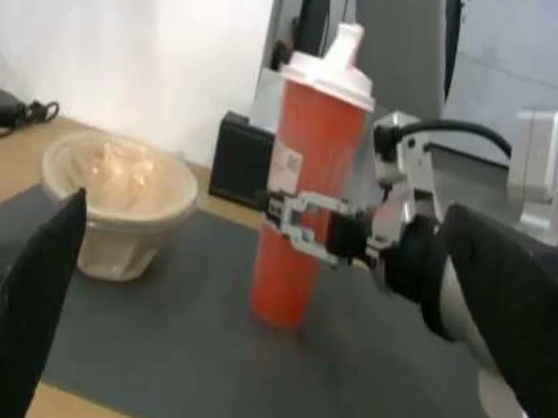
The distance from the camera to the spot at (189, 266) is 19 in.
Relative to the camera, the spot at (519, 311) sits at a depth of 4 in.
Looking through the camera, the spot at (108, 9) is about 33 in away.
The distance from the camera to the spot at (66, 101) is 34 in.
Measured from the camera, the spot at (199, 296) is 17 in away.
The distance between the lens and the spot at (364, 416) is 14 in.
